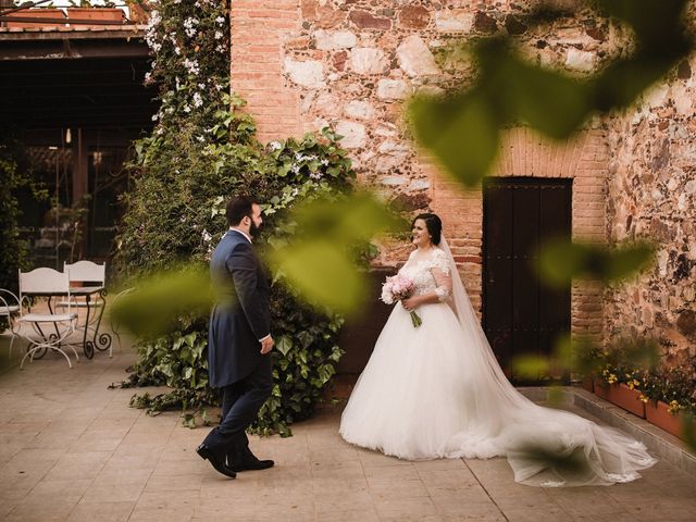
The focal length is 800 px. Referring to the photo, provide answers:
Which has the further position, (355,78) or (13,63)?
(13,63)

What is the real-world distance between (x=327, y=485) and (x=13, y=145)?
2.50m

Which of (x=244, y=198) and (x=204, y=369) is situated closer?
(x=244, y=198)

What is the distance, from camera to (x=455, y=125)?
1.84ft

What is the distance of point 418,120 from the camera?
557 millimetres

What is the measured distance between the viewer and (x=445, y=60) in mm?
579

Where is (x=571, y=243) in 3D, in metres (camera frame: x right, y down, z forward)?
(0.18, -0.01, 0.63)

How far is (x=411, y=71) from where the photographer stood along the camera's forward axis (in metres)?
0.69

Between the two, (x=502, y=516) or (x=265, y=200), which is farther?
(x=265, y=200)

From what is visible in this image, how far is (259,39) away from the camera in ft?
19.9

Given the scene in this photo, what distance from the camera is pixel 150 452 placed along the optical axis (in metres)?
5.09

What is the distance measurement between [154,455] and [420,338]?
184cm

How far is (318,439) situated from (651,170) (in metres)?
3.20

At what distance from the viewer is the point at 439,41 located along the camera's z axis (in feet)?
1.95

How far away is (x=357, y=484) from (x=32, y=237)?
10.3 metres

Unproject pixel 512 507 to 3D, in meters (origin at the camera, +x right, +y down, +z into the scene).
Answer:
(0.84, 1.25, 4.07)

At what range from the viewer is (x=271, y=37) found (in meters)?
5.39

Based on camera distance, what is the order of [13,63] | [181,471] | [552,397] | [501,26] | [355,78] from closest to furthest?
[501,26] < [552,397] < [355,78] < [181,471] < [13,63]

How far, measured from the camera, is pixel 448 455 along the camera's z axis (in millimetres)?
4910

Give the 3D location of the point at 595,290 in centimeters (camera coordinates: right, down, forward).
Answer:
(20, 2, 65)

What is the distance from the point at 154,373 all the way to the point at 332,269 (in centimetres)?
668

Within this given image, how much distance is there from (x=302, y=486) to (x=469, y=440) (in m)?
1.06

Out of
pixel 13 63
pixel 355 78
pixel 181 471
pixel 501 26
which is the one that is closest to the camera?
pixel 501 26
